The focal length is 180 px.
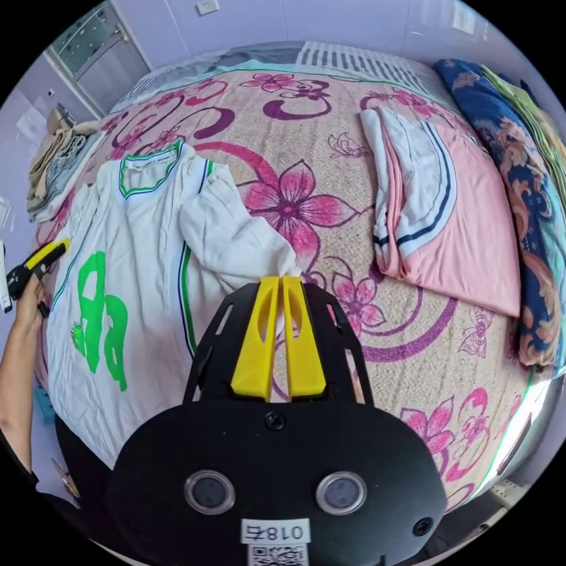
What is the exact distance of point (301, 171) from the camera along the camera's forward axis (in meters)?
0.222

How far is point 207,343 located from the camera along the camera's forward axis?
0.074m

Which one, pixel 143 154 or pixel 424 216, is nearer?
pixel 424 216

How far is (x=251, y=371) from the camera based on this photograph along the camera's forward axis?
65 millimetres

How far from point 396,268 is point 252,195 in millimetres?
193

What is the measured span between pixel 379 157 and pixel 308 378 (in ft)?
0.923

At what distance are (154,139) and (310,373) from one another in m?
0.493

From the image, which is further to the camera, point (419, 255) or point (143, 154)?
point (143, 154)

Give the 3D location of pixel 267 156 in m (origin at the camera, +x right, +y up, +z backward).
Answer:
(-0.022, 0.185, -0.232)

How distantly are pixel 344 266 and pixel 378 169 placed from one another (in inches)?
5.83

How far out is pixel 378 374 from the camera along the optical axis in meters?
0.176

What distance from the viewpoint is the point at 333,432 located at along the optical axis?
4.2 cm

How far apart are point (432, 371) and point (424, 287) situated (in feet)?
0.345

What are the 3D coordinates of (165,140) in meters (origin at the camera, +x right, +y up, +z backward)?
(-0.238, 0.289, -0.260)

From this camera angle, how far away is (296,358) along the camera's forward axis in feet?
0.229

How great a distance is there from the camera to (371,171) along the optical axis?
8.37 inches

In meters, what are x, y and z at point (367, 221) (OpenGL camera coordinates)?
(0.102, 0.074, -0.201)

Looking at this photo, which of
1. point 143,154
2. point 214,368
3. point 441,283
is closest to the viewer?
point 214,368

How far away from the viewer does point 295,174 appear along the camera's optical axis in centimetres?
22.2

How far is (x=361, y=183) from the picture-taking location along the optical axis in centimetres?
21.1

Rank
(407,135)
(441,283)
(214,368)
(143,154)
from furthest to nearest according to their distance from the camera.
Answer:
(143,154)
(407,135)
(441,283)
(214,368)

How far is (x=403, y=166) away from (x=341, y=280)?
0.185 m

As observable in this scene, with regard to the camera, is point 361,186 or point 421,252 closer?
point 421,252
